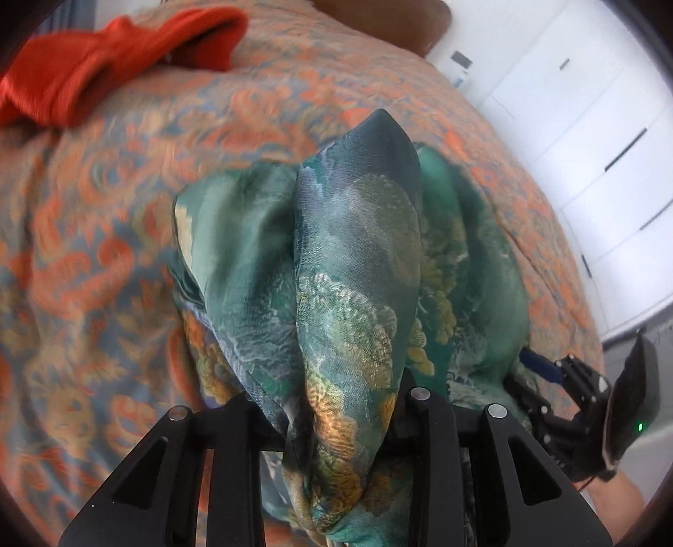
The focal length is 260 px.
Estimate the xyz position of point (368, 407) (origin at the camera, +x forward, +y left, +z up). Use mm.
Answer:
(63, -9, -34)

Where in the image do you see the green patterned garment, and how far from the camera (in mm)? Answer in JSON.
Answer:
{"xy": [358, 286], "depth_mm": 68}

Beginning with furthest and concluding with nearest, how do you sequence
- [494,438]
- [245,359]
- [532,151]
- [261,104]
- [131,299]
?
[532,151] > [261,104] > [131,299] > [245,359] > [494,438]

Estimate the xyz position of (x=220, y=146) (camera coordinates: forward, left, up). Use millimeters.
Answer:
(226, 117, 137)

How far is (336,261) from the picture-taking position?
0.071 meters

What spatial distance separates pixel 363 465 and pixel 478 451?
37mm

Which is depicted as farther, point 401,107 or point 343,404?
point 401,107

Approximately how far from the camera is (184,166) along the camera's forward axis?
0.203 m

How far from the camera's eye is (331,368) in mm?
66

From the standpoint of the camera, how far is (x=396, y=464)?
0.072 meters

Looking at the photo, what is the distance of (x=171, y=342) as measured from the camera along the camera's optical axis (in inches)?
5.88

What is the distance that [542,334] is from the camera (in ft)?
0.967

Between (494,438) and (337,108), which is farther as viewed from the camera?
(337,108)

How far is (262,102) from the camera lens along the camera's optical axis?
0.277 meters

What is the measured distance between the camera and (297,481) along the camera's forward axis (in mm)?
67

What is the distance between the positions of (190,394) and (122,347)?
0.207 feet

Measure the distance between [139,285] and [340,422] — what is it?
0.574 feet
